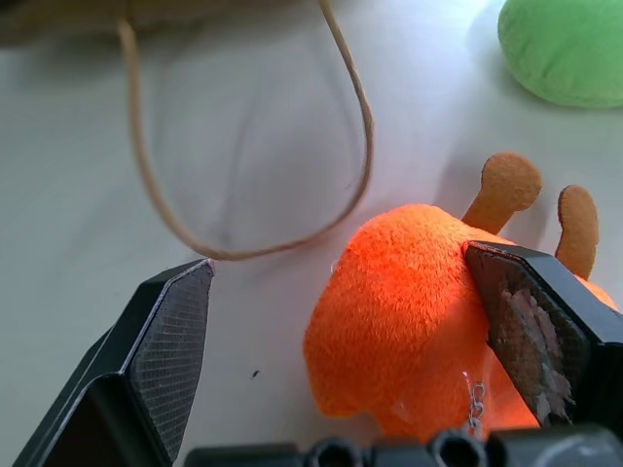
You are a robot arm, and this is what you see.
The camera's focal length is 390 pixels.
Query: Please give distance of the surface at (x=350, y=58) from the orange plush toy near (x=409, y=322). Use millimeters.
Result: Approx. 129 mm
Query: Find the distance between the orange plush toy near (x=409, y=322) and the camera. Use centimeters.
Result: Approx. 9.0 cm
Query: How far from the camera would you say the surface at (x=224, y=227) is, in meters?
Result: Approx. 0.142 m
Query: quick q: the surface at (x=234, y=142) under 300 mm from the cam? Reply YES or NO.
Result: YES
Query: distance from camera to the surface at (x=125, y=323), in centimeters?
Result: Approx. 6.8 cm
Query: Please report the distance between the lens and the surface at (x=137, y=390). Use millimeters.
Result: Approx. 61 mm
